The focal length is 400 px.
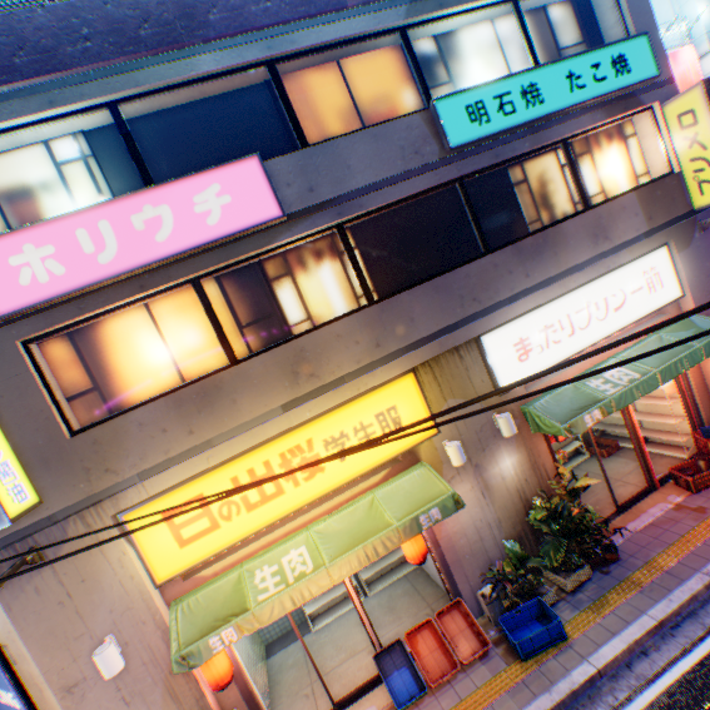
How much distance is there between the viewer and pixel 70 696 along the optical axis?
5.84m

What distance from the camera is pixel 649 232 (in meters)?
9.41

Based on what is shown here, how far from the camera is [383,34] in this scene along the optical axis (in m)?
7.88

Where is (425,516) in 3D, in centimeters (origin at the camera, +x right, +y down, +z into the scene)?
(121, 280, 683)

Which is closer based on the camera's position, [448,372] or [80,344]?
[80,344]

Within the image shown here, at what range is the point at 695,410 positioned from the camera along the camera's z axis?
10131 mm

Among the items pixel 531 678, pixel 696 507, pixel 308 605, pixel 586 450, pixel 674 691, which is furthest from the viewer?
pixel 586 450

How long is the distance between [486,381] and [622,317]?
3695mm

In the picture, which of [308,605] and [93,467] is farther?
[308,605]

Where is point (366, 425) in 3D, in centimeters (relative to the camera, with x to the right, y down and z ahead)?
(21, 133, 748)

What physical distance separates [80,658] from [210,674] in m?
2.01

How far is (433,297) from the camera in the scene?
25.7 ft

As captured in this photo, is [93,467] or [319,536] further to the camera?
[319,536]

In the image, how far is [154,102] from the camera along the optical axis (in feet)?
22.8

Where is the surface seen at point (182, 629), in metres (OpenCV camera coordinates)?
(-2.71, 4.31, 6.03)

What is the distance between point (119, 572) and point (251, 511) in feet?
7.13

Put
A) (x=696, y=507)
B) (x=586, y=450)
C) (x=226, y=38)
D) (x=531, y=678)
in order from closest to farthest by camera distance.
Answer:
1. (x=531, y=678)
2. (x=226, y=38)
3. (x=696, y=507)
4. (x=586, y=450)

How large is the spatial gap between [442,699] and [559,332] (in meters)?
7.37

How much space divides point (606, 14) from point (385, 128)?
6731 millimetres

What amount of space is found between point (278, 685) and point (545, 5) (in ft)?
53.6

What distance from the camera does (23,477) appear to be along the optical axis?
5.68 metres

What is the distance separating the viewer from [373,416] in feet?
24.7

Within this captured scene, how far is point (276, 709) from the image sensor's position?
7890 mm
